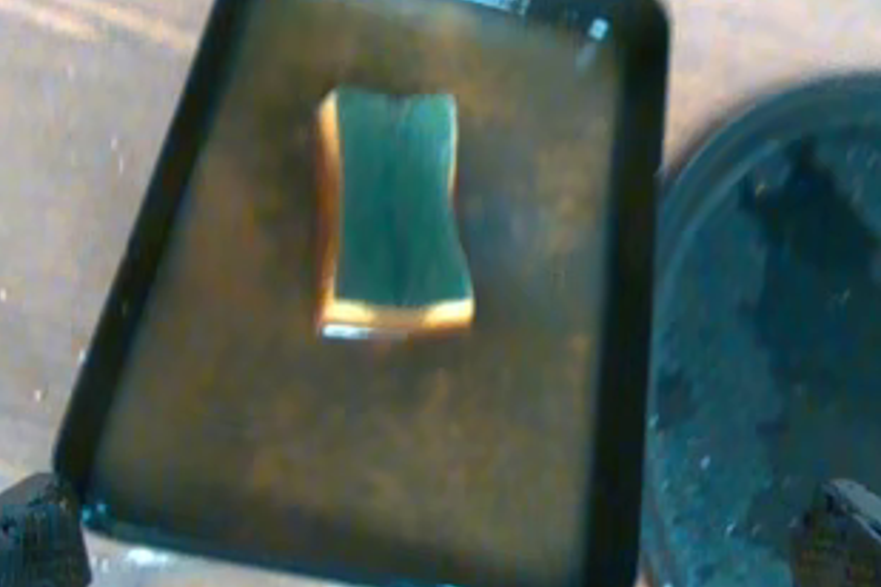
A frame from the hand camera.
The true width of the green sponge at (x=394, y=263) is 0.05 m.
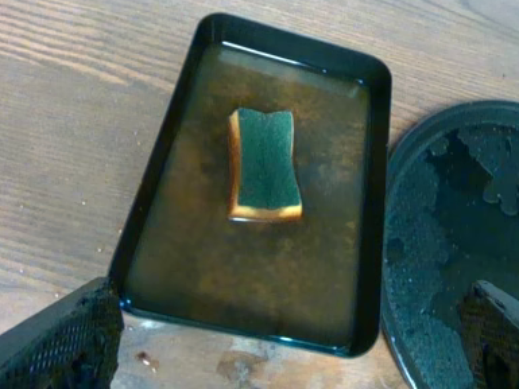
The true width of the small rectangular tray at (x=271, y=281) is 0.19 m.
